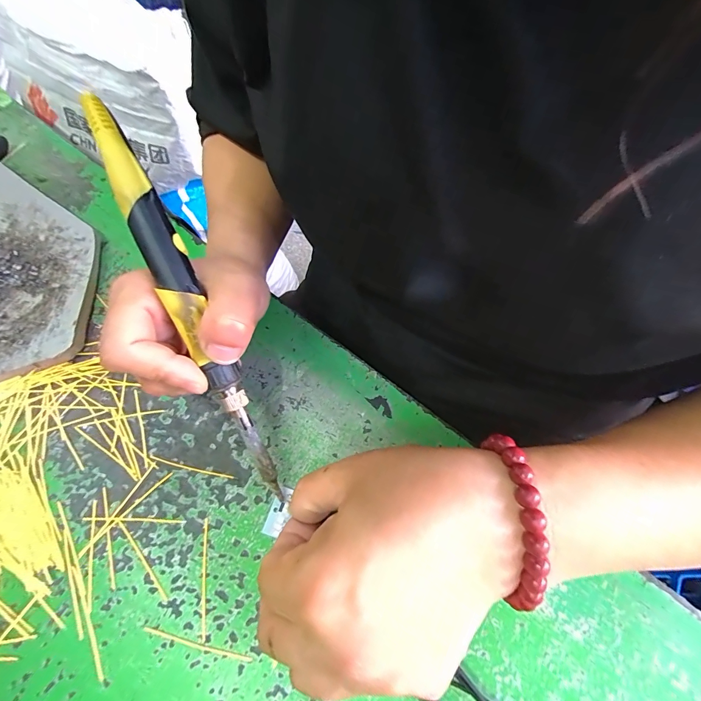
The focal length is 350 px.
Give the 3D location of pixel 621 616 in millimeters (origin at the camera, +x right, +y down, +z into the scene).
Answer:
(129, 126, 165)

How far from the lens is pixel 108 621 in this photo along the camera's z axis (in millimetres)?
165

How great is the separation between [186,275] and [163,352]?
0.125 ft

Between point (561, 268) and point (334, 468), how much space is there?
0.418 feet

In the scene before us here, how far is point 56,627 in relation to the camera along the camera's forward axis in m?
0.17

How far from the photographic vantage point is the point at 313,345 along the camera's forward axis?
9.82 inches

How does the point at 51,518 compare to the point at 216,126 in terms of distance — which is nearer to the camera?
the point at 51,518

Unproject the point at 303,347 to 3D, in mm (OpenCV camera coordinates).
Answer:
(-34, -2, 248)

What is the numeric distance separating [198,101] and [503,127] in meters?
0.27

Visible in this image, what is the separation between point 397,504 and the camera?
4.96 inches

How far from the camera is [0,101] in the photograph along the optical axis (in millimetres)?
426

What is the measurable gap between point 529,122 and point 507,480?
0.415ft

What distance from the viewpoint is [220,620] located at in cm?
16.5

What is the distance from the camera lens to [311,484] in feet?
0.54

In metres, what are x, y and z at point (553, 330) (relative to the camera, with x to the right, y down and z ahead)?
(0.094, -0.009, 0.160)

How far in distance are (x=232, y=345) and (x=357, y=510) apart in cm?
9.0

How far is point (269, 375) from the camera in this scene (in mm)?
235

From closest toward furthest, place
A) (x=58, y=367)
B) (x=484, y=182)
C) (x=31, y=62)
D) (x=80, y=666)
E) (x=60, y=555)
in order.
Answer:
(x=484, y=182) → (x=80, y=666) → (x=60, y=555) → (x=58, y=367) → (x=31, y=62)

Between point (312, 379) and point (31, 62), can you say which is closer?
point (312, 379)

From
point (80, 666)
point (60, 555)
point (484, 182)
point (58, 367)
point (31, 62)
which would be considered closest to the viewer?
point (484, 182)

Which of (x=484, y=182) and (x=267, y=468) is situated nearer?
(x=484, y=182)

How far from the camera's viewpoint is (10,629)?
163 mm

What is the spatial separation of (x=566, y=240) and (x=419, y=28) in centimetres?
9.4
